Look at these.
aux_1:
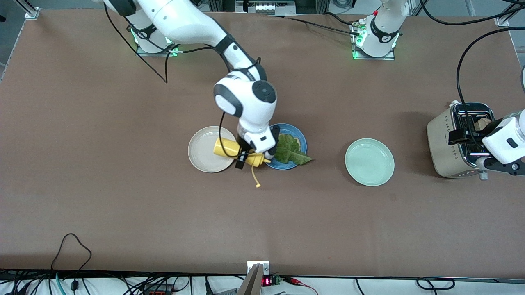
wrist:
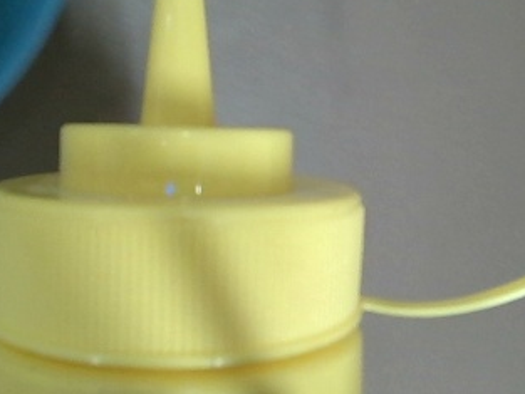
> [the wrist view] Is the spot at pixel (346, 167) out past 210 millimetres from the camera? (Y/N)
Y
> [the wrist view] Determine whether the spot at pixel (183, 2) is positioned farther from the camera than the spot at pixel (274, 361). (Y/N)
Y
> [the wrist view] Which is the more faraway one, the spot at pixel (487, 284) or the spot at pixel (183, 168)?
spot at pixel (487, 284)
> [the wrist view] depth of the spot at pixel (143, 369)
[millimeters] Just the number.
80
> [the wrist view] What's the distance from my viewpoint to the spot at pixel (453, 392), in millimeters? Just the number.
324
